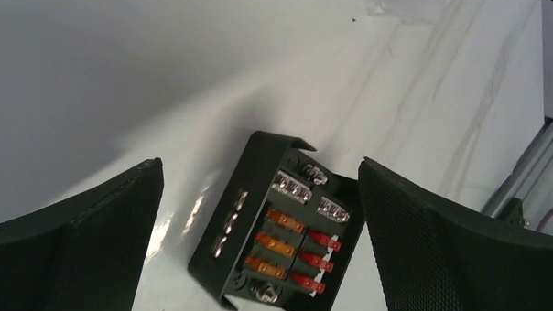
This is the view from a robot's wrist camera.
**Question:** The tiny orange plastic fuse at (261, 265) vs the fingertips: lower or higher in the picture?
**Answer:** lower

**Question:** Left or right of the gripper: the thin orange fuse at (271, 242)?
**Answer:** right

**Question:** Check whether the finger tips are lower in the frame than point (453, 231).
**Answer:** no

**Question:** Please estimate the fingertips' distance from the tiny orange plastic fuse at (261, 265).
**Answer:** 6.2 cm

